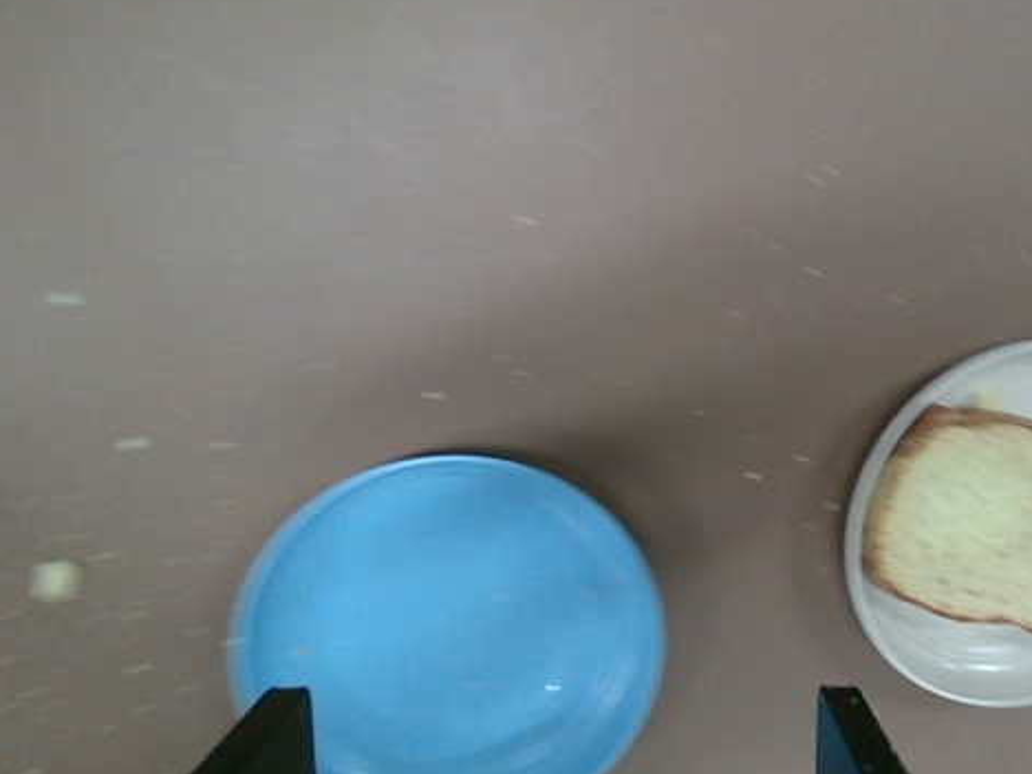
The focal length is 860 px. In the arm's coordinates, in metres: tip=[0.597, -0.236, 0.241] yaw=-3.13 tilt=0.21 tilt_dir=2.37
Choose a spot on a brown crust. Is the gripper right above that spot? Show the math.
Brown crust: pixel (936, 417)
Where the gripper would land: (519, 390)
Error right in the image ≈ 0.205 m
Error up in the image ≈ -0.021 m
Image right, in the arm's axes = (cos(yaw), sin(yaw)) = (cos(-3.13), sin(-3.13)) = (-1.000, -0.012)
Image up, in the arm's axes = (-sin(yaw), cos(yaw)) = (0.012, -1.000)
Move = error right · image right + error up · image up = 0.205 · (-1.000, -0.012) + (-0.021) · (0.012, -1.000) = (-0.205, 0.019) m
New position = tip + move = (0.597, -0.236) + (-0.205, 0.019) = (0.392, -0.217) m
Distance to move = √((-0.205)² + 0.019²) = 0.206 m
Lined up (within 0.02 m)? 0.206 ≥ 0.02, so no
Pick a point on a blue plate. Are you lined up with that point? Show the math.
Blue plate: pixel (466, 616)
Where the gripper would land: (519, 390)
Error right in the image ≈ -0.032 m
Error up in the image ≈ -0.111 m
Image right, in the arm's axes = (cos(yaw), sin(yaw)) = (cos(-3.13), sin(-3.13)) = (-1.000, -0.012)
Image up, in the arm's axes = (-sin(yaw), cos(yaw)) = (0.012, -1.000)
Move = error right · image right + error up · image up = -0.032 · (-1.000, -0.012) + (-0.111) · (0.012, -1.000) = (0.031, 0.111) m
New position = tip + move = (0.597, -0.236) + (0.031, 0.111) = (0.628, -0.125) m
Distance to move = √(0.031² + 0.111²) = 0.115 m
Lined up (within 0.02 m)? 0.115 ≥ 0.02, so no
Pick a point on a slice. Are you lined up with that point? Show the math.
Slice: pixel (1000, 510)
Where the gripper would land: (519, 390)
Error right in the image ≈ 0.241 m
Error up in the image ≈ -0.072 m
Image right, in the arm's axes = (cos(yaw), sin(yaw)) = (cos(-3.13), sin(-3.13)) = (-1.000, -0.012)
Image up, in the arm's axes = (-sin(yaw), cos(yaw)) = (0.012, -1.000)
Move = error right · image right + error up · image up = 0.241 · (-1.000, -0.012) + (-0.072) · (0.012, -1.000) = (-0.242, 0.069) m
New position = tip + move = (0.597, -0.236) + (-0.242, 0.069) = (0.355, -0.167) m
Distance to move = √((-0.242)² + 0.069²) = 0.252 m
Lined up (within 0.02 m)? 0.252 ≥ 0.02, so no
